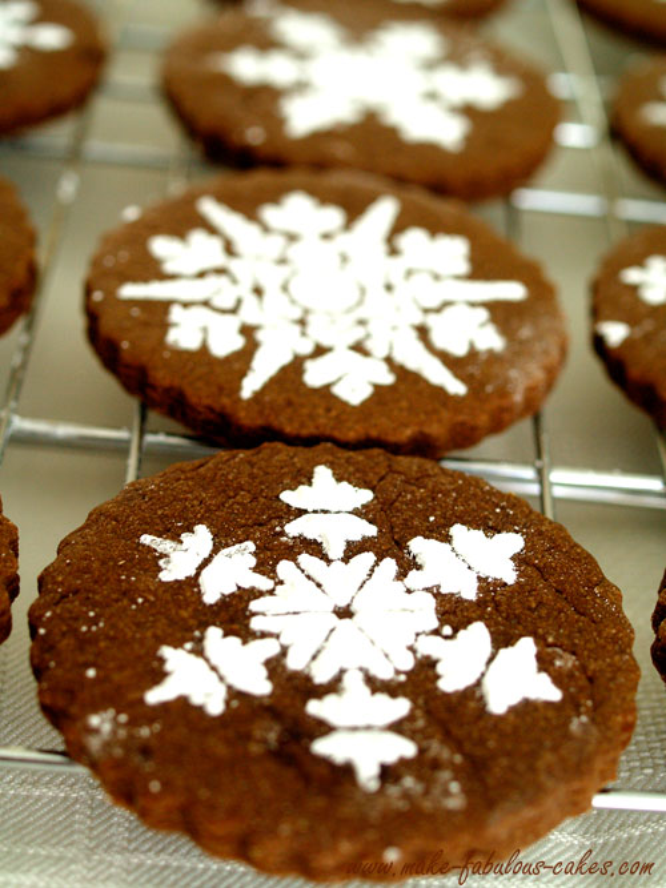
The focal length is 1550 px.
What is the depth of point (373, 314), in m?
0.227
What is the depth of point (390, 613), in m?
0.190
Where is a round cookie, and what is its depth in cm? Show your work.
Location: (323, 314)
Edges: (87, 286), (562, 342)
Size in the image = sqrt((562 - 87)^2 + (342 - 286)^2) = 478 px
Actual size ≈ 7.0 cm
Distance = focal length * actual size / size in the image = 1550 * 7.0 / 478 = 22.7 cm
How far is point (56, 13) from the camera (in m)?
0.295
